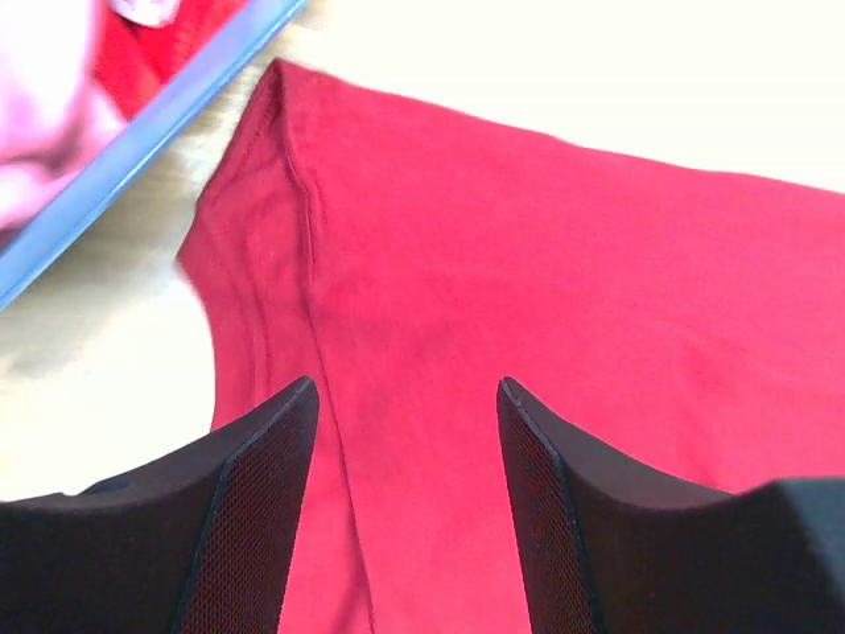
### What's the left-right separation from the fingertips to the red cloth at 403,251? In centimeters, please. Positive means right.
-0.4

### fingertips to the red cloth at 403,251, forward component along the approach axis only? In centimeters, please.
9.8

